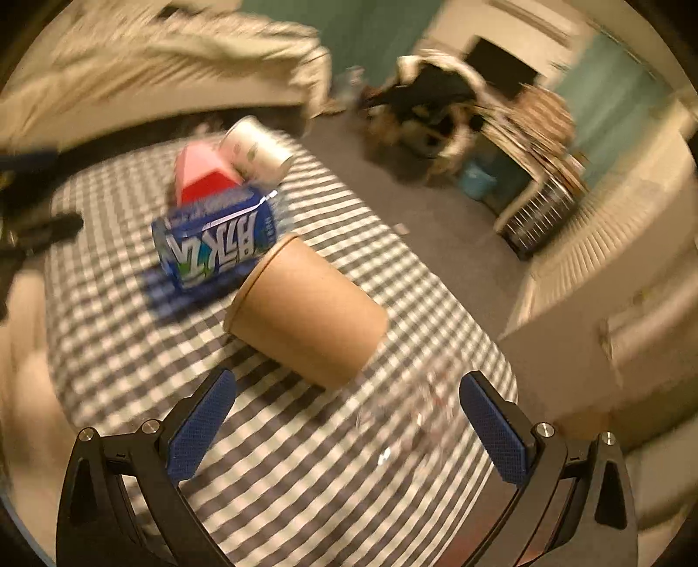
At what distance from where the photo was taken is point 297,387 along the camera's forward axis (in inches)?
7.75

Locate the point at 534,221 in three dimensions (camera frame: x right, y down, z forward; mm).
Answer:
(1449, -558, 1688)

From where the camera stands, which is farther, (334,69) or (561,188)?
(334,69)

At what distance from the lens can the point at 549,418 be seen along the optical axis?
3.396 feet

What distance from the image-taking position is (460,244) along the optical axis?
1.558 m

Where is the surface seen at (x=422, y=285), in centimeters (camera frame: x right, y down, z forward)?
(8.9, -0.9, 32.1)

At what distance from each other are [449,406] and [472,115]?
1.825 meters

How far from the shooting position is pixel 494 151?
6.399 feet

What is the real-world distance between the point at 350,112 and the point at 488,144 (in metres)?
1.372

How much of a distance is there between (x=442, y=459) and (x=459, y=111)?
1.775 meters

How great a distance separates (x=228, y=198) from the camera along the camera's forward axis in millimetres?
187

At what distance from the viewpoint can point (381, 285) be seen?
11.62 inches

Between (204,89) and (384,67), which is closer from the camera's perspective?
(204,89)

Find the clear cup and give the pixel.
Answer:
[415, 419]

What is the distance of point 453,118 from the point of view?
135.1 cm

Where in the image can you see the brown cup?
[306,314]

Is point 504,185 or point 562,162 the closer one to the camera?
point 562,162

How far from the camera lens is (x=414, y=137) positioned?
2026 millimetres

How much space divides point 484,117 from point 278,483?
2025 mm
